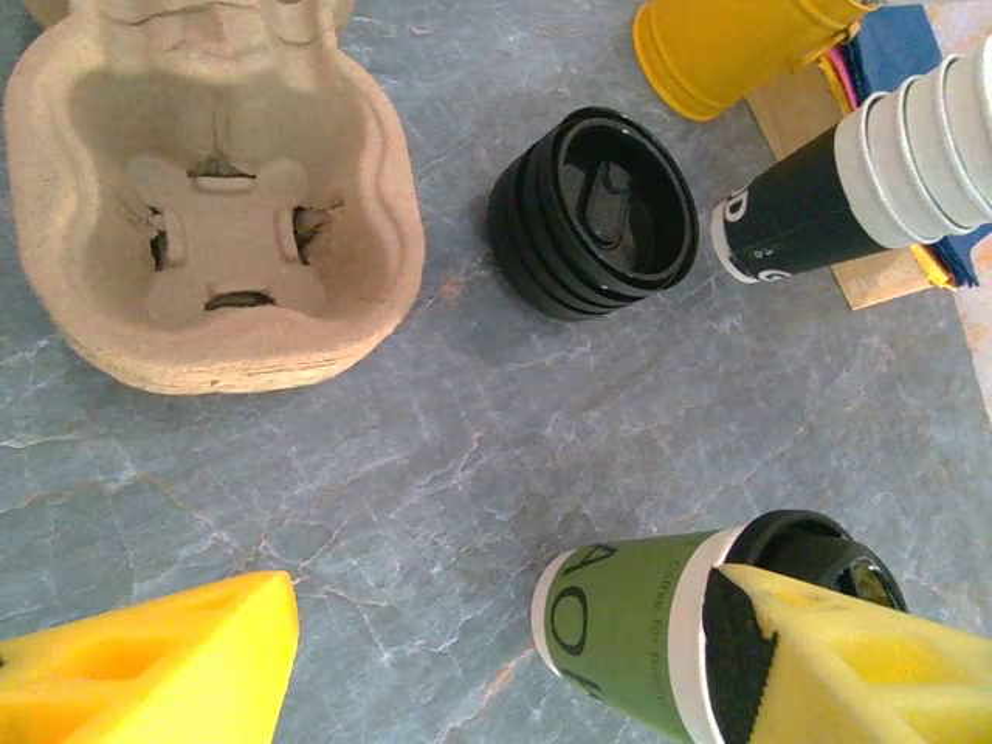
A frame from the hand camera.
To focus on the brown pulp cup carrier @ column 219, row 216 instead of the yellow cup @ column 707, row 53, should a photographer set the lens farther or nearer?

nearer

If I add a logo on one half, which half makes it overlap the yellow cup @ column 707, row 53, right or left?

right

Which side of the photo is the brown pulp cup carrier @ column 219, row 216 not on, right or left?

right

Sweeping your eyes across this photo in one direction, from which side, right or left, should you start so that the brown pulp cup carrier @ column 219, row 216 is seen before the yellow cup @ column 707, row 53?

left

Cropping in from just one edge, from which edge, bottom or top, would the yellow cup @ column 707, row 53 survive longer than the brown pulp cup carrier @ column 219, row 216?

bottom

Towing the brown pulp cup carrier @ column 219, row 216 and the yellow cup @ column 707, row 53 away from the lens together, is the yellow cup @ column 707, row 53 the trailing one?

no

